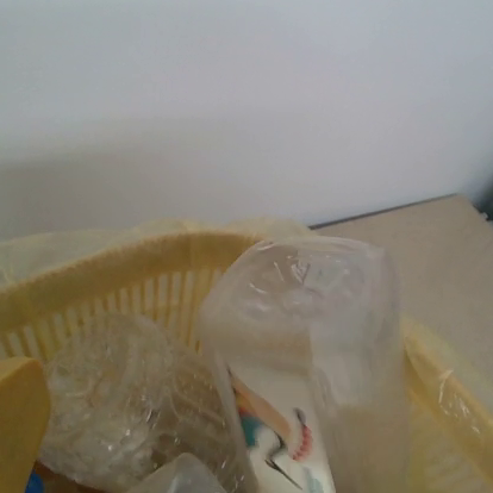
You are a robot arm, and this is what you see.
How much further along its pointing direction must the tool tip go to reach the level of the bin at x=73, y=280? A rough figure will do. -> 8 cm.
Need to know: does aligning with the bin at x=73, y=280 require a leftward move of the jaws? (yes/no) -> Yes.
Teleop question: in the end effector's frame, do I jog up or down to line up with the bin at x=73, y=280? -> Down.
